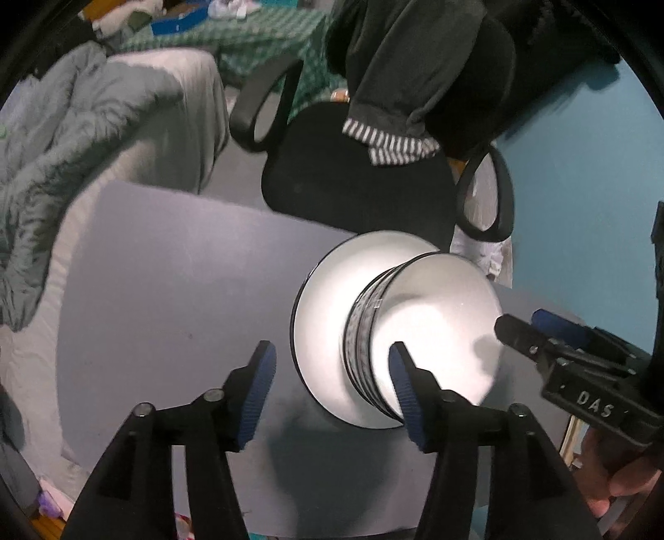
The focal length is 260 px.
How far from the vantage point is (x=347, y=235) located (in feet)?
0.857

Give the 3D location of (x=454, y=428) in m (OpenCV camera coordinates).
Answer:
(0.037, 0.045, 0.061)

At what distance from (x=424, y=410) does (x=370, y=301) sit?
2.75 inches

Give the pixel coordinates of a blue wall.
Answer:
(581, 166)

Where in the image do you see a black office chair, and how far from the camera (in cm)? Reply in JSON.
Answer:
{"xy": [357, 174], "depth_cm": 51.9}

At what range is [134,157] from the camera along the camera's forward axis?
0.453 m

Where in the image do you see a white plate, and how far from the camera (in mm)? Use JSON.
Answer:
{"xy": [324, 299], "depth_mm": 191}

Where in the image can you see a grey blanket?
(62, 137)

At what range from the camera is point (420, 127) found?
1.754ft

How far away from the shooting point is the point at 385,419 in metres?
0.182

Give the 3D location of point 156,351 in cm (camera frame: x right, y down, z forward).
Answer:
(-16.7, 6.8, 19.6)

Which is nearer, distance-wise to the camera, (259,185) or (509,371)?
(509,371)

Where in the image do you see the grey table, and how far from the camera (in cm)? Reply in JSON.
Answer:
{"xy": [166, 290], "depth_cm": 20.8}

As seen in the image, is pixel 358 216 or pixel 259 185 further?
pixel 259 185

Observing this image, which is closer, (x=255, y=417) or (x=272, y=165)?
(x=255, y=417)

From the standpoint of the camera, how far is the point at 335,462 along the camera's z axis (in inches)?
8.38

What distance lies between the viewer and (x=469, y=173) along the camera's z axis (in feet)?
1.790

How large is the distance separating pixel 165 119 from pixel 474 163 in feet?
2.756

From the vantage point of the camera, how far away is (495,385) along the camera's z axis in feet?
0.891

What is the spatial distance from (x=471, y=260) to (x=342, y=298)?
0.670m

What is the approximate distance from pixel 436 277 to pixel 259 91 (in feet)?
1.352

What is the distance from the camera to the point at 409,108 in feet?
1.670

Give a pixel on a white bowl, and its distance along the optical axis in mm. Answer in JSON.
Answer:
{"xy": [436, 332], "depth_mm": 161}
